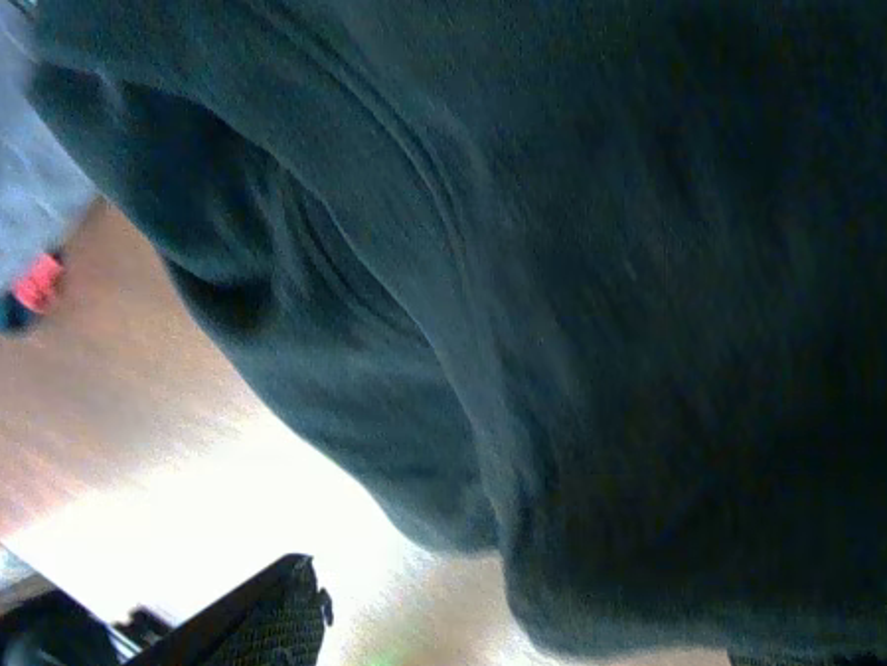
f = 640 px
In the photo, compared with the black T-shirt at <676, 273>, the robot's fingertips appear lower.
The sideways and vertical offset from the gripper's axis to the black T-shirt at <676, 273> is 0.8 inches to the right and 1.8 inches up.
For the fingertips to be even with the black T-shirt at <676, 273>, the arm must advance 0.4 inches.
